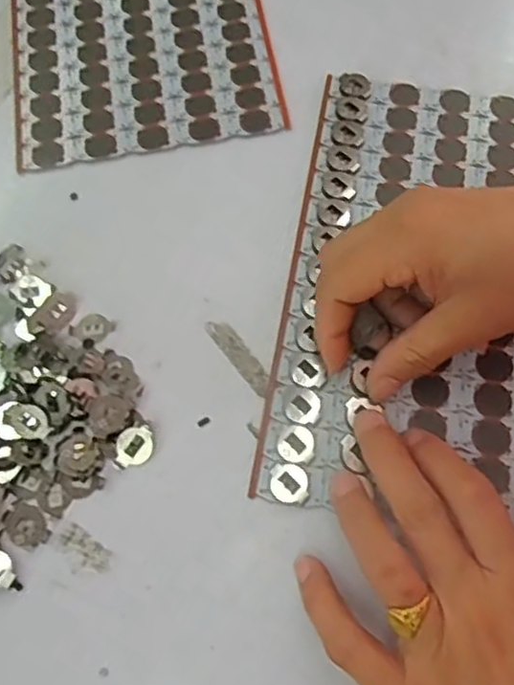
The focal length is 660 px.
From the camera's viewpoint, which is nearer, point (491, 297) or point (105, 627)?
point (491, 297)

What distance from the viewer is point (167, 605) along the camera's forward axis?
295mm

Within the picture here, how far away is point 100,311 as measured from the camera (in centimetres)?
34.5

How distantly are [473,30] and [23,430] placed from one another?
1.163ft

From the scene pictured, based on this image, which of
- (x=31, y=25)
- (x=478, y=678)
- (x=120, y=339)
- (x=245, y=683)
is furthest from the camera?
(x=31, y=25)

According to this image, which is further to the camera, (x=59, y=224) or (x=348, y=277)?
(x=59, y=224)

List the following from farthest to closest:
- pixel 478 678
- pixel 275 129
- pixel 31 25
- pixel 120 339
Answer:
pixel 31 25 > pixel 275 129 > pixel 120 339 > pixel 478 678

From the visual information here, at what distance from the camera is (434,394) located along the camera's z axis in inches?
12.53

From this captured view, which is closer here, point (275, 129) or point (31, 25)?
point (275, 129)

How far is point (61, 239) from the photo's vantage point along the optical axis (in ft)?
1.183

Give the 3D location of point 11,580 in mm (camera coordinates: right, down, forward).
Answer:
(-105, 101, 299)

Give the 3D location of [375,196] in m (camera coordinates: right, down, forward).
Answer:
(0.066, -0.081, 0.358)

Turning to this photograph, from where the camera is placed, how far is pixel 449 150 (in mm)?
367

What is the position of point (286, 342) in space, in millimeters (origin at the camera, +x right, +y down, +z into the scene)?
(15, -1, 332)

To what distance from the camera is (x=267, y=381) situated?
12.90 inches

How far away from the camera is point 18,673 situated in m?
0.288

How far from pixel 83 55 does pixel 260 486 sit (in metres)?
0.285

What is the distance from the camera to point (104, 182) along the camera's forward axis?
14.64 inches

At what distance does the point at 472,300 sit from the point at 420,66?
0.196 metres

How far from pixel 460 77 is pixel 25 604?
363mm

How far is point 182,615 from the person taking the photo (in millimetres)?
294

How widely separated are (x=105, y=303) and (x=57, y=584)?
0.133 m

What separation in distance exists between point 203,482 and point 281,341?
0.078 metres
